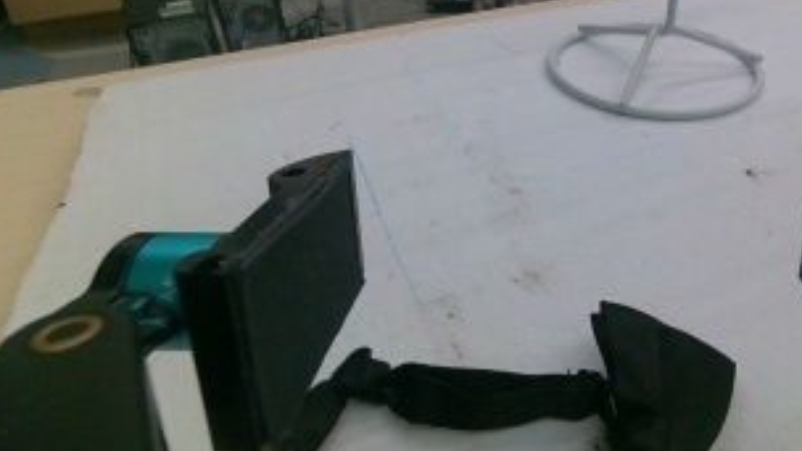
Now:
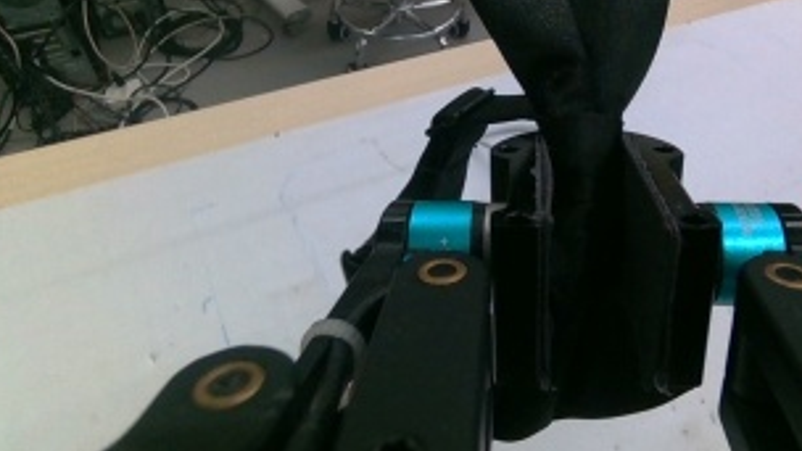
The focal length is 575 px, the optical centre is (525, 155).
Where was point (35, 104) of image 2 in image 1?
hidden
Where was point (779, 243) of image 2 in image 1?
on the gripper
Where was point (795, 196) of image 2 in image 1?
out of view
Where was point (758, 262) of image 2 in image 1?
on the gripper
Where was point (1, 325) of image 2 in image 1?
[161, 134]
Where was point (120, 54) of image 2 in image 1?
hidden
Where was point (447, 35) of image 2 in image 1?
hidden
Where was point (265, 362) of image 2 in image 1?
on the gripper
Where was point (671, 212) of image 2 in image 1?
on the gripper
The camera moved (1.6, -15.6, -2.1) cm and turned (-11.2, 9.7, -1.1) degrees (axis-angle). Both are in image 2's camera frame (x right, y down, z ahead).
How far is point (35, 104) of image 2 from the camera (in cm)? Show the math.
In image 1: hidden, so can't triangulate
Depth ≈ 121.4 cm
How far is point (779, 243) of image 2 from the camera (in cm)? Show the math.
In image 1: it moves with the camera, so can't triangulate
Depth ≈ 8.0 cm
